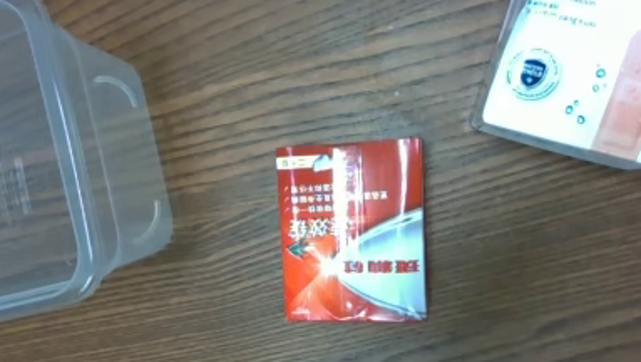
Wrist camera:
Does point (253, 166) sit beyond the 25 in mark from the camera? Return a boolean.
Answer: false
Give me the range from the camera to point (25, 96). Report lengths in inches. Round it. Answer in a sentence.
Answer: In camera coordinates, point (25, 96) has a depth of 13 in.
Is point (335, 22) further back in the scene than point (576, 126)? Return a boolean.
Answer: true
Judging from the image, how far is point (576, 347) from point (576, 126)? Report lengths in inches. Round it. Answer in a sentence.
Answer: Between point (576, 347) and point (576, 126), the distance is 4 in.
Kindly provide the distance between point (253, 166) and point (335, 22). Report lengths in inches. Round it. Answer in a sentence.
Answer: The estimated distance from point (335, 22) to point (253, 166) is 3 in.
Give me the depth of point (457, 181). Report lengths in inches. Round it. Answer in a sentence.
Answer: The image puts point (457, 181) at a depth of 11 in.
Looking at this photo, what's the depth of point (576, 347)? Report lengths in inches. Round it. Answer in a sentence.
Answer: Seen from the camera, point (576, 347) lies at a depth of 11 in.
